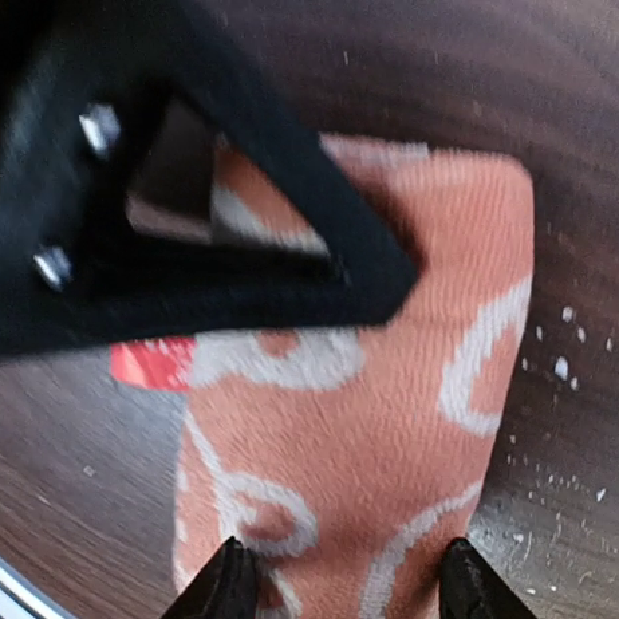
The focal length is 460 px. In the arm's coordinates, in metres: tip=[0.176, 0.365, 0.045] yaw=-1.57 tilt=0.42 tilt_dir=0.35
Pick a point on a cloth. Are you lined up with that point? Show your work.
Cloth: at (338, 442)
Spot straight below the gripper: (345, 562)
Error right in the image ≈ 0.000 m
Error up in the image ≈ 0.031 m
Image right, in the arm's axes = (cos(yaw), sin(yaw)) = (cos(-1.57), sin(-1.57)) = (0.001, -1.000)
Image up, in the arm's axes = (-sin(yaw), cos(yaw)) = (1.000, 0.001)
Move = error right · image right + error up · image up = 0.000 · (0.001, -1.000) + 0.031 · (1.000, 0.001) = (0.031, 0.000) m
New position = tip + move = (0.176, 0.365) + (0.031, 0.000) = (0.207, 0.365) m
Length of the move = √(0.031² + 0.000²) = 0.031 m
Lined up (within 0.02 m)? 0.031 ≥ 0.02, so no
